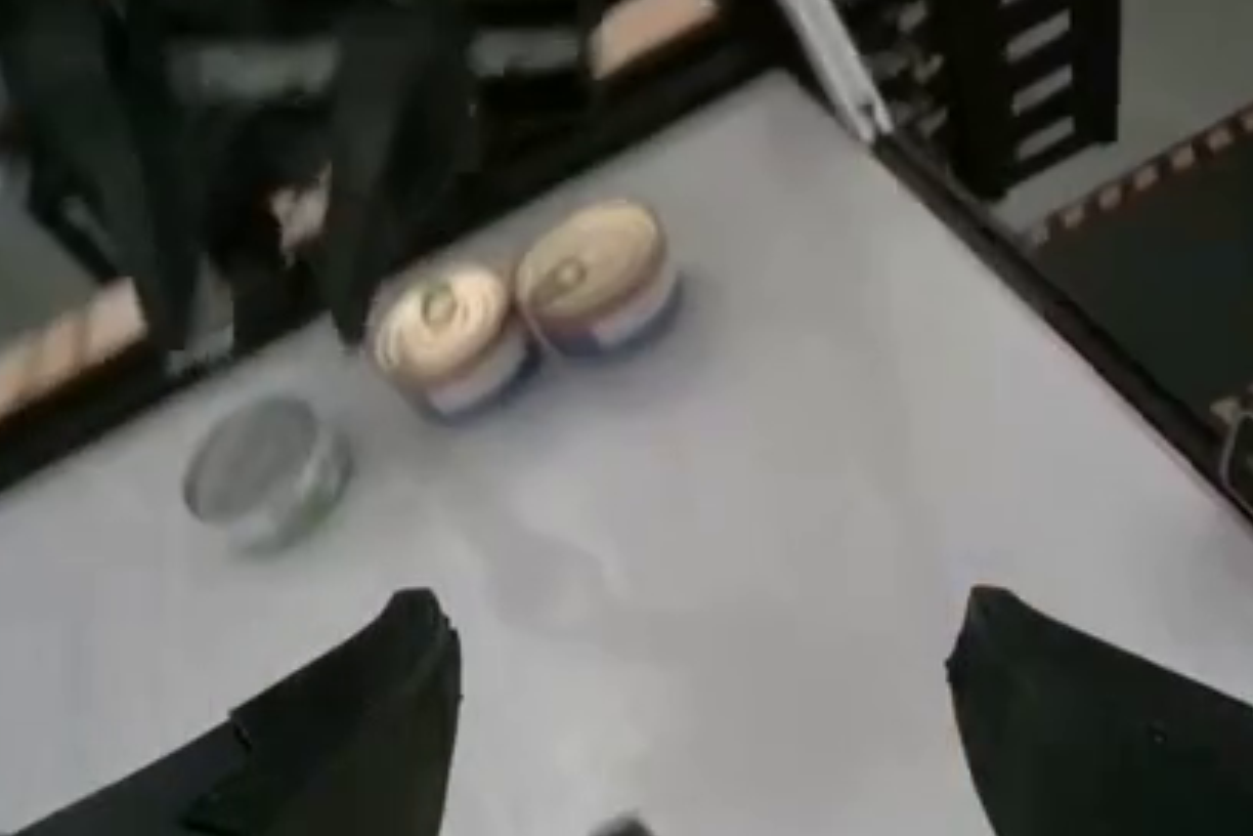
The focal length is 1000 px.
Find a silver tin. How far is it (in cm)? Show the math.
Position in the image: (262, 474)
Opposite edges: (217, 524), (321, 420)
Size in pixels = sqrt((321 - 217)^2 + (524 - 420)^2) = 147 px
Actual size: about 7.7 cm
Depth = focal length * actual size / size in pixels = 1000 * 7.7 / 147 = 52.4 cm
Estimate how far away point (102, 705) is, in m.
0.521
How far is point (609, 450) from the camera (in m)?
0.495
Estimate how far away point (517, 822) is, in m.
0.392
